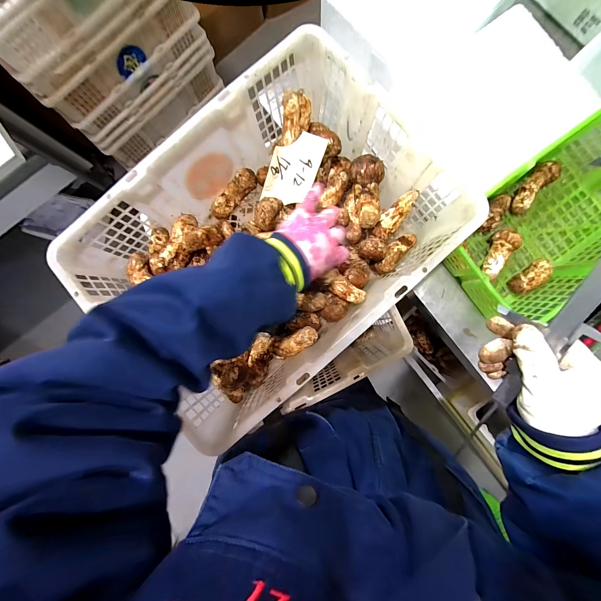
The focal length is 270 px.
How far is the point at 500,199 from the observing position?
0.484 metres

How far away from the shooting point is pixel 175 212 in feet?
1.448

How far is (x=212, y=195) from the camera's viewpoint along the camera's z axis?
47.7 cm

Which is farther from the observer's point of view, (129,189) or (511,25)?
(511,25)

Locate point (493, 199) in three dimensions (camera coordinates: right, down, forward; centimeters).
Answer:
(35.2, -18.5, 48.9)

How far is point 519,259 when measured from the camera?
1.677 ft

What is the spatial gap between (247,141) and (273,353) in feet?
1.127

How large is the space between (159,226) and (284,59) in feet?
1.002

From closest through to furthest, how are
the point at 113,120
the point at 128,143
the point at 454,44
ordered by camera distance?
the point at 454,44
the point at 113,120
the point at 128,143

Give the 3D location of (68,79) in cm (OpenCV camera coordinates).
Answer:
(-56.9, -54.2, 65.8)

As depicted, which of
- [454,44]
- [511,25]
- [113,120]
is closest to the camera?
[511,25]

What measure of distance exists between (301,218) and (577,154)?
554mm

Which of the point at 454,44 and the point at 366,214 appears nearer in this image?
the point at 366,214

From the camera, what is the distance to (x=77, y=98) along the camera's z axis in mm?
692

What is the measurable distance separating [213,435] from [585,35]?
92.2cm

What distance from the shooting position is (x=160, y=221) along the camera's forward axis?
17.32 inches

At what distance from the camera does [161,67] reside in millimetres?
781

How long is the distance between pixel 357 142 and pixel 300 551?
48.7 centimetres

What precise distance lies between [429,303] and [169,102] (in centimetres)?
100.8

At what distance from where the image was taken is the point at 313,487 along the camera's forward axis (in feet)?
0.573

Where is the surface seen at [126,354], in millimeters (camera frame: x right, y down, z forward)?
(-135, 42, 207)

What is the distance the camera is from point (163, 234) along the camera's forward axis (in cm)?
43.9

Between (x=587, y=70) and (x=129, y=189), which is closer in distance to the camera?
(x=129, y=189)
